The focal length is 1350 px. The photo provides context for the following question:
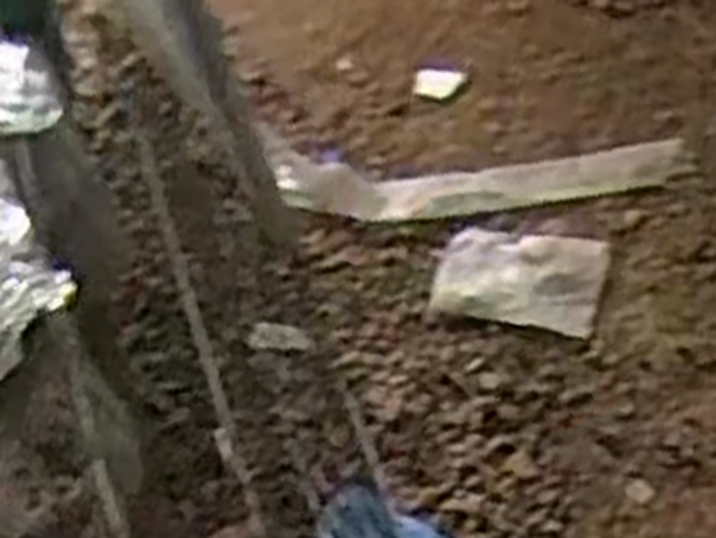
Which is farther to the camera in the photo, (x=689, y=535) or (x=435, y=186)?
(x=435, y=186)

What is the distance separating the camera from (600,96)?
6.291 ft

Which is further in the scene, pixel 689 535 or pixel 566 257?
pixel 566 257

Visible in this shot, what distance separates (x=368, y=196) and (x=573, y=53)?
0.44m

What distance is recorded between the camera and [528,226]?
69.37 inches

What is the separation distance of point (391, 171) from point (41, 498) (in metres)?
1.32

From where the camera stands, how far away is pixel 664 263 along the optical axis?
5.670 feet

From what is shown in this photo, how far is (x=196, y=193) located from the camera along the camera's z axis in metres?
1.70

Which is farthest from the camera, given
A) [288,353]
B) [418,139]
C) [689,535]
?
[418,139]

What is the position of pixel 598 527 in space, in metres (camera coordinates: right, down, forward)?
(0.271, 0.289, 1.508)

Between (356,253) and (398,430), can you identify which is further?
(356,253)

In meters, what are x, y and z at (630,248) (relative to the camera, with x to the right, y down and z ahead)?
(0.346, -0.024, 1.735)

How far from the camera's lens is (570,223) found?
1.76 m

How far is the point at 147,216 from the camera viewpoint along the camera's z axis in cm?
166.6

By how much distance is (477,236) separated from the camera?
1.75 m

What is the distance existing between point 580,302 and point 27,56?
1.13 meters

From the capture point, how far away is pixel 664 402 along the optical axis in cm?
160.3

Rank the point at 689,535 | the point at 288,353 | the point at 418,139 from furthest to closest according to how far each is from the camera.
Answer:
the point at 418,139 → the point at 288,353 → the point at 689,535

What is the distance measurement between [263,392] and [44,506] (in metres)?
1.07

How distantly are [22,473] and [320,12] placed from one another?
154.6 centimetres

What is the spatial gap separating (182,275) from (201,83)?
0.765 feet

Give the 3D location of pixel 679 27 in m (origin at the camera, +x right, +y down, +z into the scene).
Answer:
(0.461, -0.344, 1.996)

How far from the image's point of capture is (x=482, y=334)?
5.443 feet
